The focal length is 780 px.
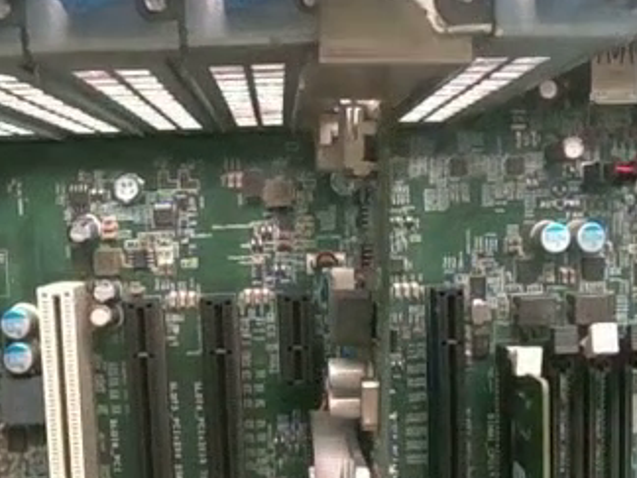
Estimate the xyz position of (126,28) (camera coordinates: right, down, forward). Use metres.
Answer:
(-0.025, -0.027, 0.102)

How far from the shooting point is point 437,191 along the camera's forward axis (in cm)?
21.4

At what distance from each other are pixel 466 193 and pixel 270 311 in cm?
6.3

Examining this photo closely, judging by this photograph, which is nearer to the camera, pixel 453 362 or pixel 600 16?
pixel 600 16

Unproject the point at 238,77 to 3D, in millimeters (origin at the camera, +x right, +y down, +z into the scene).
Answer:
(-13, -26, 127)

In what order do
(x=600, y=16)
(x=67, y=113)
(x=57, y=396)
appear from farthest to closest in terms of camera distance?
1. (x=57, y=396)
2. (x=67, y=113)
3. (x=600, y=16)

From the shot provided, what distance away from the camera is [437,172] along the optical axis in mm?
214

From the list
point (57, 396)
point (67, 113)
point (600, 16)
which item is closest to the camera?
point (600, 16)

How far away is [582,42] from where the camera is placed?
0.11 metres

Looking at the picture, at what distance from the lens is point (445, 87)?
0.14 metres

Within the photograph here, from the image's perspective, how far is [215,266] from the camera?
0.21 meters

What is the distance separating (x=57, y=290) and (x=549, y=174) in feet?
0.44

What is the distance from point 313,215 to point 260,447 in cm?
6.6

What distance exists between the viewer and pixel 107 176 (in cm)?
21.0

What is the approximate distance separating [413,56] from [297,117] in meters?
0.07

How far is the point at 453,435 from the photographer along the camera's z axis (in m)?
0.21

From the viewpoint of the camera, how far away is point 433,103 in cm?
16.5

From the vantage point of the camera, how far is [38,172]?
20.9cm

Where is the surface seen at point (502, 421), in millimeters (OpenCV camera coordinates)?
(51, 51, 213)

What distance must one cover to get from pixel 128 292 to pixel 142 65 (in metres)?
0.11

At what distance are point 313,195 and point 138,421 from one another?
0.255 ft

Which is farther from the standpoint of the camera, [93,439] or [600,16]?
[93,439]

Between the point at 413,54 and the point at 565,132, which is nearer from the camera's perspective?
the point at 413,54
